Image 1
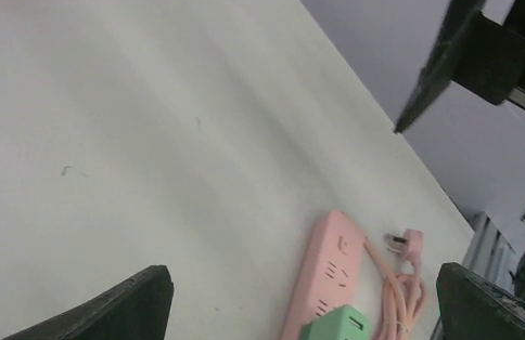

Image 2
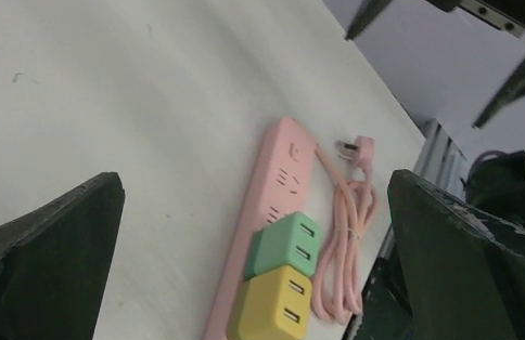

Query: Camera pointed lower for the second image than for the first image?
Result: Yes.
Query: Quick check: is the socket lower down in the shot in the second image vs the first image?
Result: No.
